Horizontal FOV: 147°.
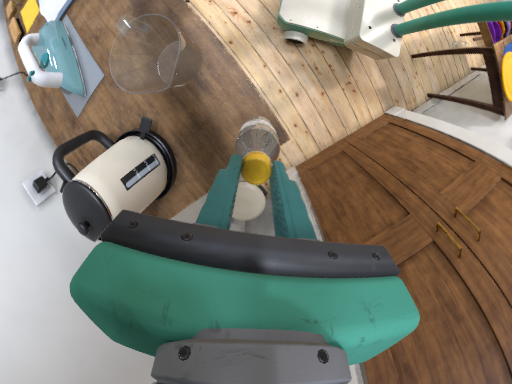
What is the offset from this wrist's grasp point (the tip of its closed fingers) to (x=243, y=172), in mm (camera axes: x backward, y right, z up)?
(9, -13, -6)

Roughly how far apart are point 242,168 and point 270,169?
0.028 meters

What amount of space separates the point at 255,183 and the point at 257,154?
30 mm

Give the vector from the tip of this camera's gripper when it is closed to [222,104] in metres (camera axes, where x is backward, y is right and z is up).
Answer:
(-0.157, -0.066, 0.147)

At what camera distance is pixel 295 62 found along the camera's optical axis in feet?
3.412

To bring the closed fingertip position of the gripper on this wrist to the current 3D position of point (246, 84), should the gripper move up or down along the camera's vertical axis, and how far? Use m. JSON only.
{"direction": "up", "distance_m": 0.181}

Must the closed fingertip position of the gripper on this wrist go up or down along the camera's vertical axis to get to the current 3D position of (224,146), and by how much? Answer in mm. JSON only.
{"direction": "up", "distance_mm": 70}

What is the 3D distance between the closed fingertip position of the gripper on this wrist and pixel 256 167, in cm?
1.2

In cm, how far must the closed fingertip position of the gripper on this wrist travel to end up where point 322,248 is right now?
14.0

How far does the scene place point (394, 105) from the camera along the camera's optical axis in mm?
1116

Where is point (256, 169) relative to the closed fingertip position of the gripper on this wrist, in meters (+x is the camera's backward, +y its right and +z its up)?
(0.011, 0.000, -0.003)

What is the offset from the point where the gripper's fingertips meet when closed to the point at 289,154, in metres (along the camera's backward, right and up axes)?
(-1.129, 0.229, 0.231)

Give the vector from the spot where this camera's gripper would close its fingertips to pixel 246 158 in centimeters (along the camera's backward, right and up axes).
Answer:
(0.8, -1.0, 0.9)

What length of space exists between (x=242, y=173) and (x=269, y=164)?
28 millimetres

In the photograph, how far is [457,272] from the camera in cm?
29.3

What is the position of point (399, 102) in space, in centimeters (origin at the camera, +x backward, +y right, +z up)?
(-110.0, 105.6, 65.8)

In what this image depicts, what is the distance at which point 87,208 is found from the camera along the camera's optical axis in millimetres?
220

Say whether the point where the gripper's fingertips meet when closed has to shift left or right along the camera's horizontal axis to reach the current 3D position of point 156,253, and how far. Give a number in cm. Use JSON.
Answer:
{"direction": "left", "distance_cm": 3.5}

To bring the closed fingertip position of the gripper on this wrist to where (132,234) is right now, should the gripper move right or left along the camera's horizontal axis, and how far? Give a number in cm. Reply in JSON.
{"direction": "left", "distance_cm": 4.7}

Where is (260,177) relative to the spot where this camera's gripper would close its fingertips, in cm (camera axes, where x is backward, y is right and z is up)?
(0.7, 0.4, -1.0)
